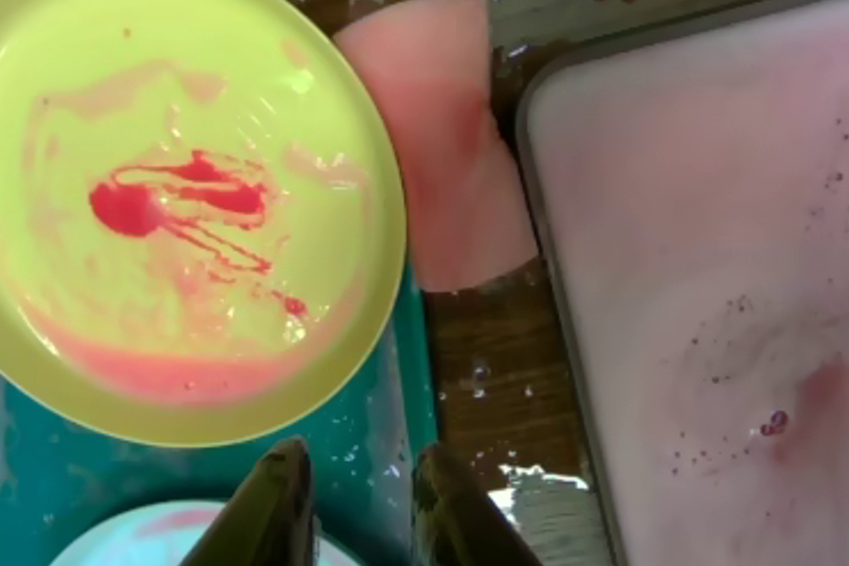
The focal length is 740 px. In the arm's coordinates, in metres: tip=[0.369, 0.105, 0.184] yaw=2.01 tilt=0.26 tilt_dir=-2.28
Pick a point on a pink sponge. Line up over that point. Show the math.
Pink sponge: pixel (432, 147)
Where the gripper would land: (414, 224)
Error right in the image ≈ 0.006 m
Error up in the image ≈ 0.026 m
Image right, in the arm's axes = (cos(yaw), sin(yaw)) = (cos(2.01), sin(2.01)) = (-0.425, 0.905)
Image up, in the arm's axes = (-sin(yaw), cos(yaw)) = (-0.905, -0.425)
Move = error right · image right + error up · image up = 0.006 · (-0.425, 0.905) + 0.026 · (-0.905, -0.425) = (-0.026, -0.006) m
New position = tip + move = (0.369, 0.105) + (-0.026, -0.006) = (0.343, 0.099) m
Length of the move = √((-0.026)² + (-0.006)²) = 0.027 m
Lined up to begin with (within 0.02 m)? 0.027 ≥ 0.02, so no
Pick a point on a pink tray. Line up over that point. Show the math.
Pink tray: pixel (822, 261)
Where the gripper would land: (414, 224)
Error right in the image ≈ 0.144 m
Error up in the image ≈ -0.014 m
Image right, in the arm's axes = (cos(yaw), sin(yaw)) = (cos(2.01), sin(2.01)) = (-0.425, 0.905)
Image up, in the arm's axes = (-sin(yaw), cos(yaw)) = (-0.905, -0.425)
Move = error right · image right + error up · image up = 0.144 · (-0.425, 0.905) + (-0.014) · (-0.905, -0.425) = (-0.049, 0.136) m
New position = tip + move = (0.369, 0.105) + (-0.049, 0.136) = (0.320, 0.241) m
Length of the move = √((-0.049)² + 0.136²) = 0.145 m
Lined up to begin with (within 0.02 m)? 0.145 ≥ 0.02, so no
